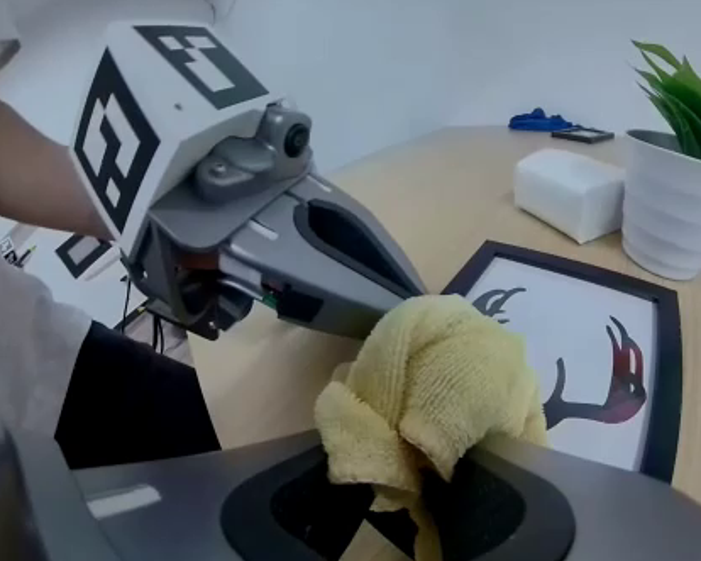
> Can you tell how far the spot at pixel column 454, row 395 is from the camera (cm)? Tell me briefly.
6.6 cm.
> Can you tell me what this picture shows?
It shows a grey gripper device with black-and-white markers and a crumpled yellow cloth beside a framed picture on a wooden table.
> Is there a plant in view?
Yes, there is.
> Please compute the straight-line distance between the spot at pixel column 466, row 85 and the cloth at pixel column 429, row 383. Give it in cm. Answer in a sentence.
It's about 105.2 cm.
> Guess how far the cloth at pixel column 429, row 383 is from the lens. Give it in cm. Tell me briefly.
Close to 7.1 cm.
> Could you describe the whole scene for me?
A light wooden table against a pale wall holds a dark-framed picture, a white block-like object, a green plant in a white pot and something blue near the back. In front, grey gripper jaws are by a bunched-up yellow cloth, and a person's arm is visible on the left behind a second device with square patterned markers.
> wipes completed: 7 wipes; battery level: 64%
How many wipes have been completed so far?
7 wipes
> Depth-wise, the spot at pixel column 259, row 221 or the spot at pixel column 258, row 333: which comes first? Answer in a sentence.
The closer one is the spot at pixel column 259, row 221.
